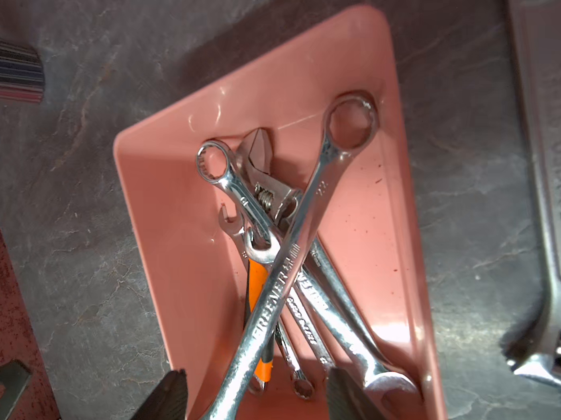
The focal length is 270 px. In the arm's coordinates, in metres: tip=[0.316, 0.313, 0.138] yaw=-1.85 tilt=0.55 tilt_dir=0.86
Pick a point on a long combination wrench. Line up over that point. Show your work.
Long combination wrench: at (289, 264)
Where the gripper would land: (335, 271)
Offset right in the image ≈ -0.022 m
Offset up in the image ≈ 0.012 m
Image right, in the arm's axes = (cos(yaw), sin(yaw)) = (cos(-1.85), sin(-1.85)) = (-0.276, -0.961)
Image up, in the arm's axes = (-sin(yaw), cos(yaw)) = (0.961, -0.276)
Move = offset right * image right + offset up * image up = -0.022 * (-0.276, -0.961) + 0.012 * (0.961, -0.276) = (0.018, 0.018) m
New position = tip + move = (0.316, 0.313) + (0.018, 0.018) = (0.334, 0.331) m
Length of the move = sqrt(0.018^2 + 0.018^2) = 0.025 m
Already lined up (within 0.02 m)? 0.025 >= 0.02, so no
